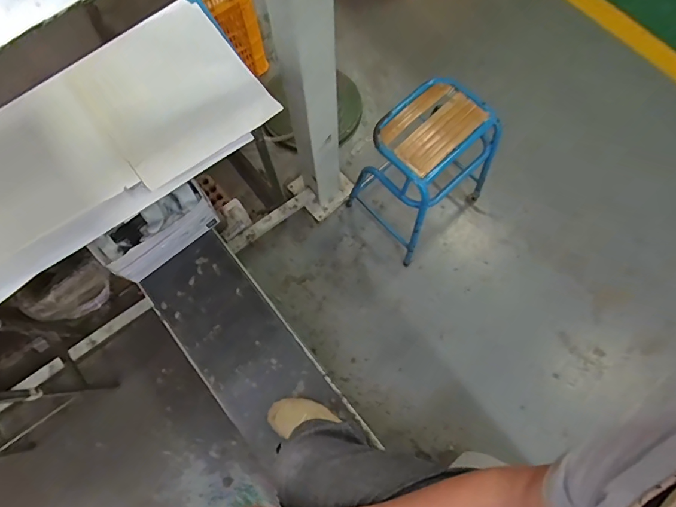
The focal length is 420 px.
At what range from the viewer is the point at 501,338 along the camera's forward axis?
1.399 meters

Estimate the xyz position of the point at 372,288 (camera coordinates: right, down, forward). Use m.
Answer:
(0.118, 0.120, 1.433)

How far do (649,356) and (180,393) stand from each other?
4.992 ft

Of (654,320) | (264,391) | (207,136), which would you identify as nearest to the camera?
(207,136)

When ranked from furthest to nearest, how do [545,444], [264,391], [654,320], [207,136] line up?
1. [654,320]
2. [545,444]
3. [264,391]
4. [207,136]

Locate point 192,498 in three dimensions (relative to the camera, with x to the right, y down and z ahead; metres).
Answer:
(-0.440, 0.744, 1.265)

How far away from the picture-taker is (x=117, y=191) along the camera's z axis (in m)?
0.812

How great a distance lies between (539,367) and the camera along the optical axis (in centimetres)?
135.1

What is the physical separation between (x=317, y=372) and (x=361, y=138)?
884mm

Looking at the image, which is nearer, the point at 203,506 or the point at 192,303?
the point at 192,303

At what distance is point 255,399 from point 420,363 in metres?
0.578

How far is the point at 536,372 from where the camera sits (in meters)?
1.343

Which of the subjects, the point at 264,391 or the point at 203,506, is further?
the point at 203,506

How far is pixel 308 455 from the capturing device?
567 mm

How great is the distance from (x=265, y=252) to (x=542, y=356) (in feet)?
3.199

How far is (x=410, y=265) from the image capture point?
4.710 feet

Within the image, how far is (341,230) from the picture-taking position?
4.988ft

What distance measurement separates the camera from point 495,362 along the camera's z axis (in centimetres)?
137.4

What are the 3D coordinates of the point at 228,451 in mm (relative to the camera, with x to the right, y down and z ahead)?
(-343, 619, 1300)

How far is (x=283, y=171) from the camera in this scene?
163.2 cm

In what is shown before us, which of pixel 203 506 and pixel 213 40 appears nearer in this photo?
pixel 213 40

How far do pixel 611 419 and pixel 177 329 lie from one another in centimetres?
130.7

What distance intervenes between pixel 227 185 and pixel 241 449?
92.8 cm
